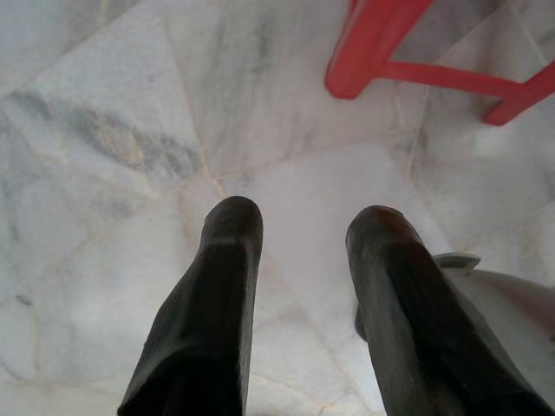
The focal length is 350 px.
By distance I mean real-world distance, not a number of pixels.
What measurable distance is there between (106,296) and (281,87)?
51.1cm

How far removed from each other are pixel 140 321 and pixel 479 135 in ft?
2.348

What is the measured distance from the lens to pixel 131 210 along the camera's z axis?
0.657 meters

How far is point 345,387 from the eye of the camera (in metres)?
0.645

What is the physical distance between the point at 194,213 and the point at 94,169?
0.208 meters

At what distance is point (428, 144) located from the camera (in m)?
0.635

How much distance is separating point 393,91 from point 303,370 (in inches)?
21.16

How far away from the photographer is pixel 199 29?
2.121 feet

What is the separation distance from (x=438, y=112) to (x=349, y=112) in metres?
0.162

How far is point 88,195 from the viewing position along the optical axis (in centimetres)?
66.1

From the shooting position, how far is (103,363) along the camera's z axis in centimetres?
66.6

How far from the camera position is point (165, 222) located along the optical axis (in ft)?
2.145

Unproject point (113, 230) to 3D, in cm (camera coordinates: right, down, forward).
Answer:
(-31.1, 4.3, 65.9)

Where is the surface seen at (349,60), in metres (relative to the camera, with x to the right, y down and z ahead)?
(0.103, -0.214, 0.503)

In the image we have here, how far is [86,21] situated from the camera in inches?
25.85

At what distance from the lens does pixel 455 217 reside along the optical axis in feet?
2.087

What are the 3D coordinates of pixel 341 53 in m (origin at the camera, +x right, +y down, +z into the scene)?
(0.094, -0.232, 0.523)

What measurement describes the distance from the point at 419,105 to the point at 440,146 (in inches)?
3.27
